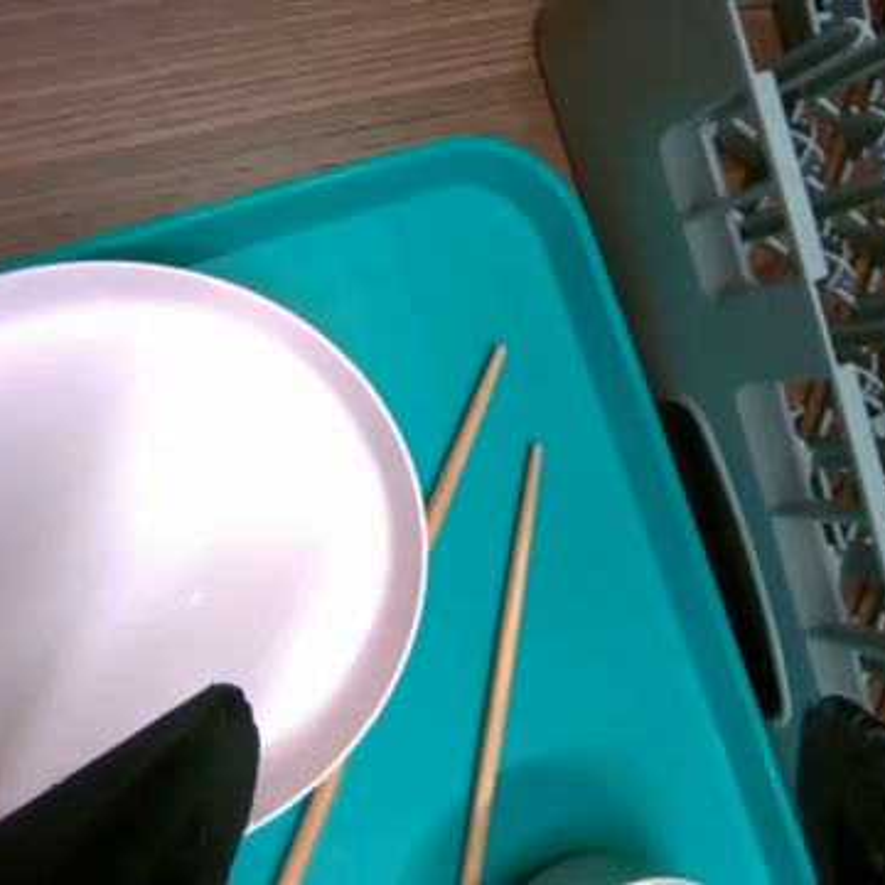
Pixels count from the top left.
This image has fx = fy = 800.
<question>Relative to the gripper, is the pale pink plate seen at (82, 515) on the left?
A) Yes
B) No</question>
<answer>A) Yes</answer>
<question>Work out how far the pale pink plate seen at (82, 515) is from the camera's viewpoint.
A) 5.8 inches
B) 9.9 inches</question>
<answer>B) 9.9 inches</answer>
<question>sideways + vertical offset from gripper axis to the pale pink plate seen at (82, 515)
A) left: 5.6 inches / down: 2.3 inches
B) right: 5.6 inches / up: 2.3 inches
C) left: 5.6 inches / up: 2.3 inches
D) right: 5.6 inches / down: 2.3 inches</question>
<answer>A) left: 5.6 inches / down: 2.3 inches</answer>
